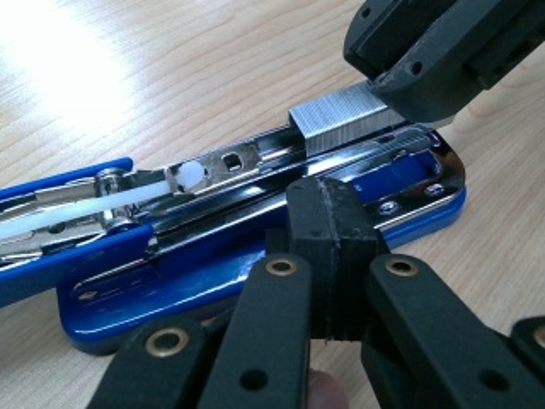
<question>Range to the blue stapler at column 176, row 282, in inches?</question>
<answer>approx. 4.0 in</answer>
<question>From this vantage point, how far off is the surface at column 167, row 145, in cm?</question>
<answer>approx. 14.6 cm</answer>
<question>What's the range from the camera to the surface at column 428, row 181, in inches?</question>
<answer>approx. 4.6 in</answer>
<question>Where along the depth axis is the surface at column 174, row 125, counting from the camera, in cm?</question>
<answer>approx. 15.2 cm</answer>
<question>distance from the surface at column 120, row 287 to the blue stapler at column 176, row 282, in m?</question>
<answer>approx. 0.015 m</answer>
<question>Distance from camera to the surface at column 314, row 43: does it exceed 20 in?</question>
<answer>no</answer>
